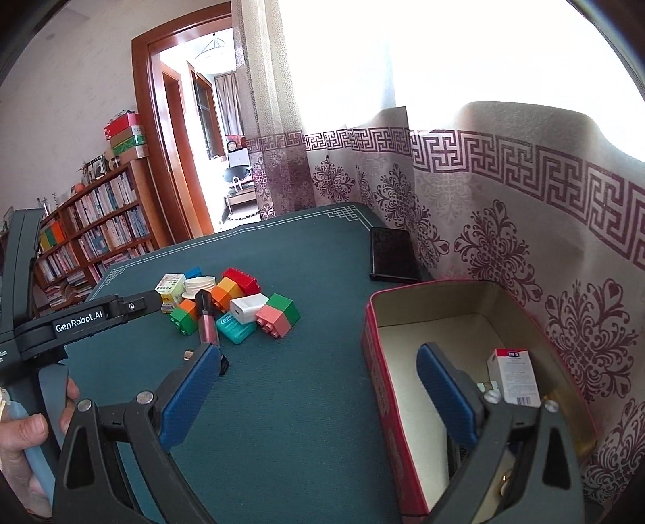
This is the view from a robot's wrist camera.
The distance between the lens and the spot at pixel (211, 93) is 3.349 m.
The camera is separated from the white box near (514, 375) by 0.170 m.
From where the picture was taken, the patterned curtain near (504, 250) is about 0.216 m away.
Measured from the camera, the farther of the red tin near (375, 363) and the spot at pixel (432, 391) is the red tin near (375, 363).
